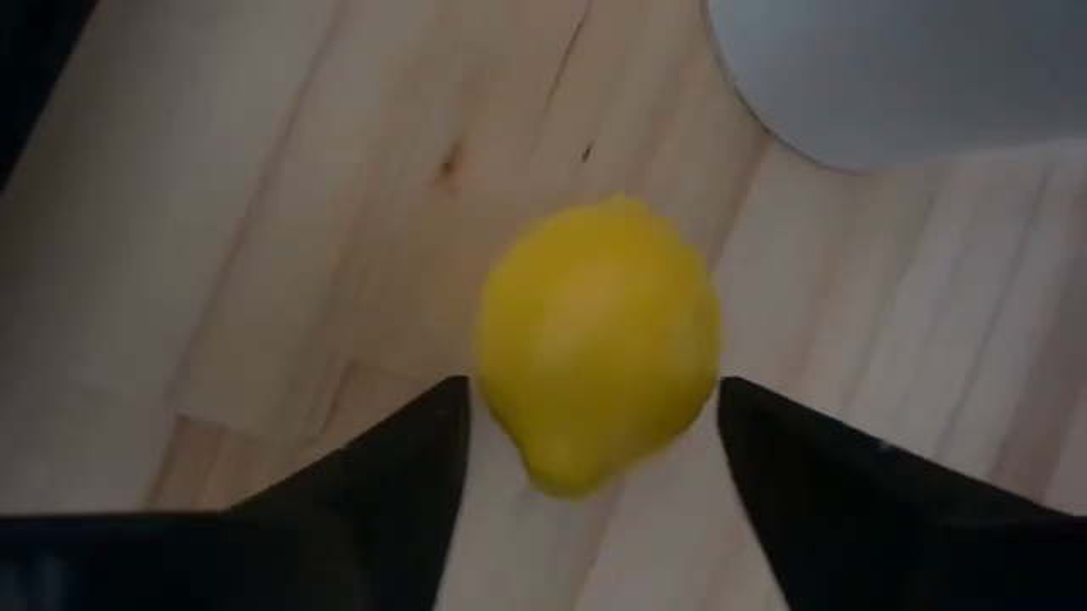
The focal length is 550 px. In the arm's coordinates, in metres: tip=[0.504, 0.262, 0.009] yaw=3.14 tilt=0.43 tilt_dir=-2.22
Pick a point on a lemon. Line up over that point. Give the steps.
Lemon: at (598, 340)
Where the gripper would land: (597, 406)
Error right in the image ≈ -0.005 m
Error up in the image ≈ 0.014 m
Image right, in the arm's axes = (cos(yaw), sin(yaw)) = (cos(3.14), sin(3.14)) = (-1.000, 0.002)
Image up, in the arm's axes = (-sin(yaw), cos(yaw)) = (-0.002, -1.000)
Move = error right · image right + error up · image up = -0.005 · (-1.000, 0.002) + 0.014 · (-0.002, -1.000) = (0.005, -0.014) m
Target = tip + move = (0.504, 0.262) + (0.005, -0.014) = (0.509, 0.248) m
Distance to move = √(0.005² + (-0.014)²) = 0.015 m
Lined up before moving (within 0.02 m)? 0.015 < 0.02, so yes
